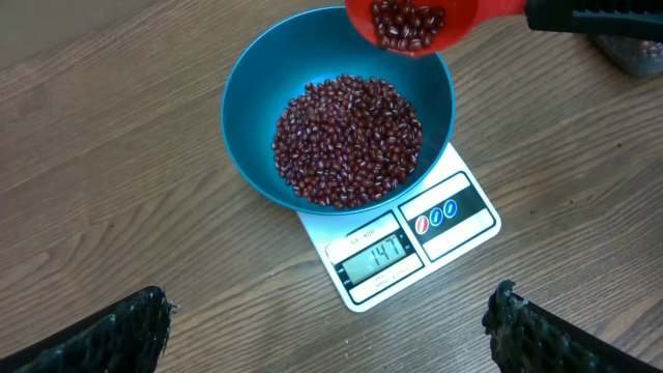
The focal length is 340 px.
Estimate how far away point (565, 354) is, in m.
0.067
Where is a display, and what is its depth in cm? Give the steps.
Position in the image: (367, 263)
Endpoints: (347, 274), (400, 244)
Span in pixels = sqrt((400 - 347)^2 + (274 - 244)^2) = 61 px
True span: about 5.1 cm
Depth = focal length * true span / span in pixels = 340 * 5.1 / 61 = 28.4 cm
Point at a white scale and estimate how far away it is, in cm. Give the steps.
Position in the image: (383, 247)
Endpoints: (324, 266), (478, 185)
Span in pixels = sqrt((478 - 324)^2 + (266 - 185)^2) = 174 px
True span: about 15.2 cm
Depth = focal length * true span / span in pixels = 340 * 15.2 / 174 = 29.7 cm
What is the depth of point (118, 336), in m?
0.075
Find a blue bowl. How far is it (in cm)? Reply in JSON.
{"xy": [312, 48], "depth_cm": 29.1}
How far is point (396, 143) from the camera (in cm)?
27.0
